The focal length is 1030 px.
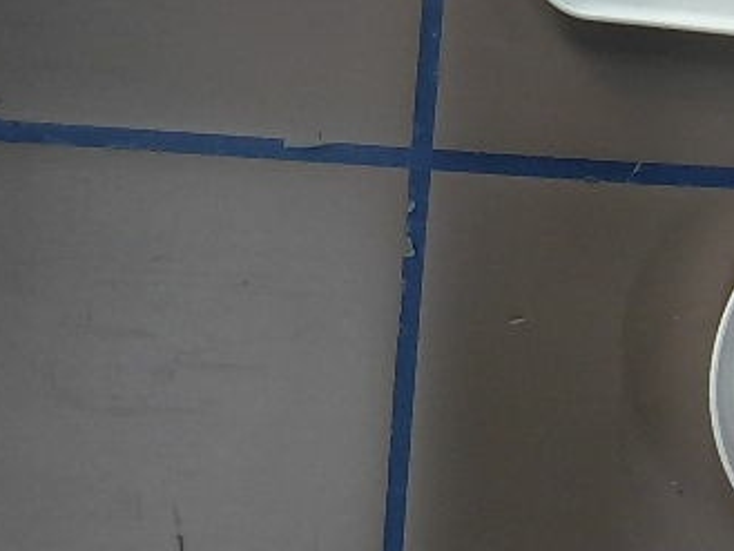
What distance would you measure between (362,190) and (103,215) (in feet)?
0.40

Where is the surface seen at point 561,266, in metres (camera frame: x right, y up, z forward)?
(0.091, 0.004, 0.482)

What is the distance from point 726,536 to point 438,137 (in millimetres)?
237

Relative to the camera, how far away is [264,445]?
501 millimetres

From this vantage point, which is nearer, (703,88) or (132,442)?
(703,88)

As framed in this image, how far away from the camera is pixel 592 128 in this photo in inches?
18.60

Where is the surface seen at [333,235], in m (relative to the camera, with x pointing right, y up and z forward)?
(-0.016, 0.019, 0.485)

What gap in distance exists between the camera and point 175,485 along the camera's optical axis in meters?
0.51

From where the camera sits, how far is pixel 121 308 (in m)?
0.49

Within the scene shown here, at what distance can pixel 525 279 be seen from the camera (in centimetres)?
48.4

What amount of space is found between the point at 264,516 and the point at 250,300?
0.11m

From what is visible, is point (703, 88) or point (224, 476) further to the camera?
point (224, 476)

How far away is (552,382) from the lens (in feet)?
1.61

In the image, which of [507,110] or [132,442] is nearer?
[507,110]

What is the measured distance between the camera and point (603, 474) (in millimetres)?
495

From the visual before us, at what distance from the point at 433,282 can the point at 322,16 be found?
13.4 cm

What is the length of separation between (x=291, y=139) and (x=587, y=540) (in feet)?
0.78

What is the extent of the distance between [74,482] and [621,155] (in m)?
0.30

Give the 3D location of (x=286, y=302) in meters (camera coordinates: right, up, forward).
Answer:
(-0.038, -0.012, 0.491)

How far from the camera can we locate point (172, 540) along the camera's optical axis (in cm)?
51.0

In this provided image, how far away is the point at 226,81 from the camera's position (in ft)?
1.57
